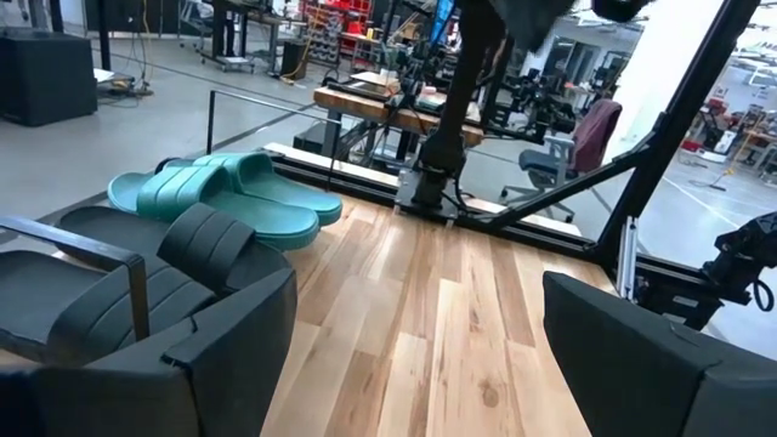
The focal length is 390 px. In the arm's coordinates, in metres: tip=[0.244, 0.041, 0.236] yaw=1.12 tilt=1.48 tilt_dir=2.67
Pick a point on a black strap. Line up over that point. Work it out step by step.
Black strap: at (206, 240)
Where the gripper would land: below the image
Error right in the image ≈ -0.160 m
Error up in the image ≈ 0.244 m
Image right, in the arm's axes = (cos(yaw), sin(yaw)) = (cos(1.12), sin(1.12)) = (0.436, 0.900)
Image up, in the arm's axes = (-sin(yaw), cos(yaw)) = (-0.900, 0.436)
Move = error right × image right + error up × image up = -0.160 × (0.436, 0.900) + 0.244 × (-0.900, 0.436) = (-0.289, -0.038) m
Target = tip + move = (0.244, 0.041) + (-0.289, -0.038) = (-0.045, 0.003) m
Distance to move = √((-0.289)² + (-0.038)²) = 0.291 m
Lined up before moving (within 0.02 m)? 0.291 ≥ 0.02, so no
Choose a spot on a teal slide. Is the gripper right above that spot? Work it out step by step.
Teal slide: at (154, 196)
Where the gripper would land: below the image
Error right in the image ≈ -0.254 m
Error up in the image ≈ 0.326 m
Image right, in the arm's axes = (cos(yaw), sin(yaw)) = (cos(1.12), sin(1.12)) = (0.436, 0.900)
Image up, in the arm's axes = (-sin(yaw), cos(yaw)) = (-0.900, 0.436)
Move = error right × image right + error up × image up = -0.254 × (0.436, 0.900) + 0.326 × (-0.900, 0.436) = (-0.404, -0.086) m
Target = tip + move = (0.244, 0.041) + (-0.404, -0.086) = (-0.160, -0.045) m
Distance to move = √((-0.404)² + (-0.086)²) = 0.413 m
Lined up (within 0.02 m)? 0.413 ≥ 0.02, so no
